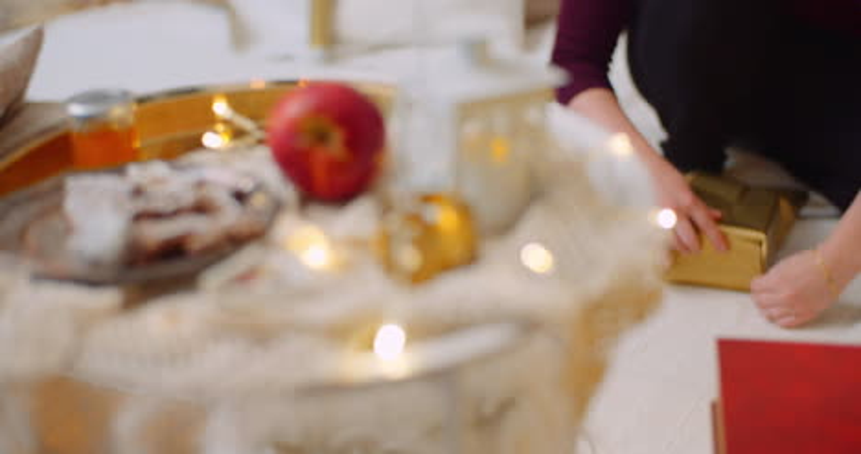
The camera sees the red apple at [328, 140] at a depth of 1.09 m.
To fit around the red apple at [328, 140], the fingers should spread 0.08 m.
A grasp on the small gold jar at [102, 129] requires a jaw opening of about 0.05 m.
